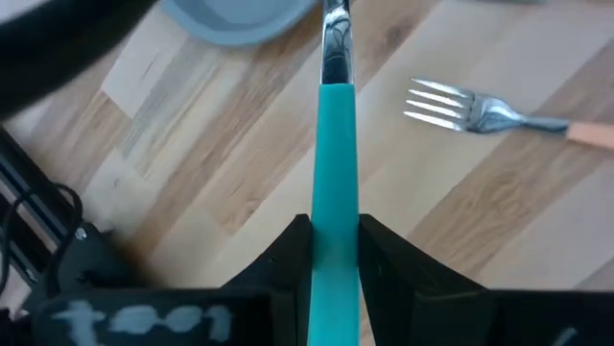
What's the distance from my viewpoint to point (566, 257)? The estimated depth of point (566, 257) from the camera is 19.0 cm.
How far back from the lens is point (524, 236)? Point (524, 236) has a depth from the camera of 19.5 cm.
When you look at this photo, can you tell me which of the two, point (135, 154) or point (298, 146), is positioned farther away from the camera that took it? Measured from the camera, the farther of point (135, 154) and point (298, 146) is point (135, 154).
How much is the distance from point (460, 62) to point (524, 236)? Measured point to point, point (460, 62) and point (524, 236) are 11.7 cm apart.
